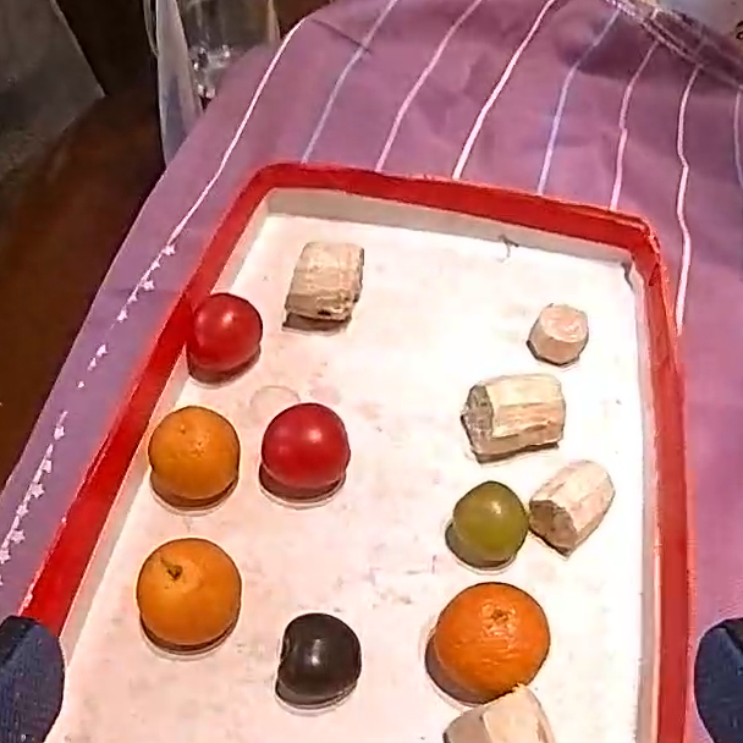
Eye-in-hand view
With respect to the green fruit at pixel (488, 522), the red-rimmed white tray at pixel (671, 436) is positioned to the right in the frame.
Vertical direction of the red-rimmed white tray at pixel (671, 436) from the dark plum in the frame: up
Measured against the dark plum, the red-rimmed white tray at pixel (671, 436) falls to the right in the image.
For the dark plum versus the green fruit at pixel (488, 522) in the camera frame, the vertical direction is down.
